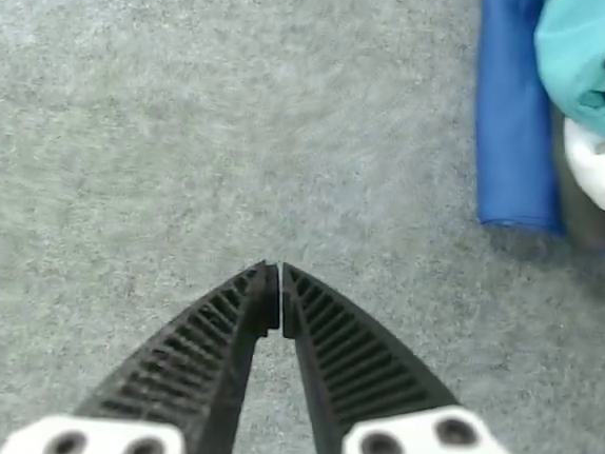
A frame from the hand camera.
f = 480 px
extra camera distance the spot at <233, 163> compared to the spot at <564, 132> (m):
0.043
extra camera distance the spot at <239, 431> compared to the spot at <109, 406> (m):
0.132
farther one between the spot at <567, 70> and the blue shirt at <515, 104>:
blue shirt at <515, 104>
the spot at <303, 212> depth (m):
0.234
